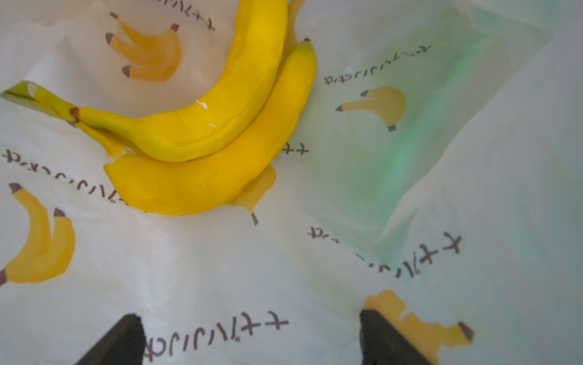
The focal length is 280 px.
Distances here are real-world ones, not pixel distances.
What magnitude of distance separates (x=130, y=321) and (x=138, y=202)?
3.77 inches

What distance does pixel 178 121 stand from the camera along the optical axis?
0.553ft

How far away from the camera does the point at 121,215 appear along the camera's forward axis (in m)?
0.176

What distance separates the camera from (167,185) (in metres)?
0.169

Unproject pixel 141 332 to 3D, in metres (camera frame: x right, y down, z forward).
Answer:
(-0.053, 0.049, 0.092)

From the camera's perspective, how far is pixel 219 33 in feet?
0.751

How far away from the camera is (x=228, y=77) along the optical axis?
0.621 feet

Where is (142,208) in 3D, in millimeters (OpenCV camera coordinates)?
(-95, 15, 165)

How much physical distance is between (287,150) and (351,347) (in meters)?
0.127

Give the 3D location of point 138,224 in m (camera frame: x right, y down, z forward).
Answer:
(-0.104, 0.027, 0.176)

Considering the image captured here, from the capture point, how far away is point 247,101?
0.190 metres

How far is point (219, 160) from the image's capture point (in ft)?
0.607

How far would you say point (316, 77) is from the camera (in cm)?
23.2

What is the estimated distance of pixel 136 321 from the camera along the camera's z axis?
0.286 ft
